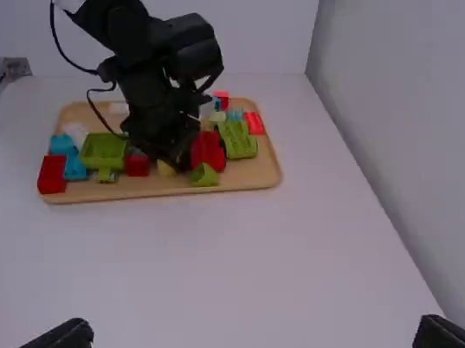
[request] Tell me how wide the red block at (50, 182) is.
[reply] 3.2 cm
